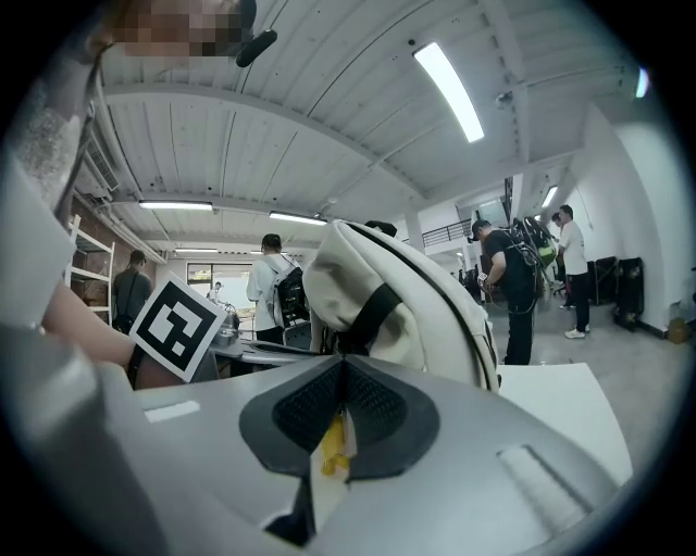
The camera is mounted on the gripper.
**Which of these two is further from the camera: the surface at (419, 148), the surface at (285, 199)?**
The surface at (285, 199).

**Which of these two is further from the camera: the surface at (439, 192), the surface at (252, 178)?**
The surface at (439, 192).

**Which of these two is further from the camera: the surface at (443, 135), the surface at (315, 194)?**
The surface at (315, 194).

**Give me the range from the camera to the surface at (227, 201). Round it.**
Around 2.4 metres.

**Judging from the image, how far is the surface at (227, 201) from the surface at (439, 192)? Round it.**
Around 4.0 metres.

**I'd like to know the distance between the surface at (443, 135) and the surface at (315, 194). Round it.**
Around 2.3 metres.

**So how far is the surface at (252, 178) from the surface at (285, 199)? Round it.**
Around 0.8 metres.

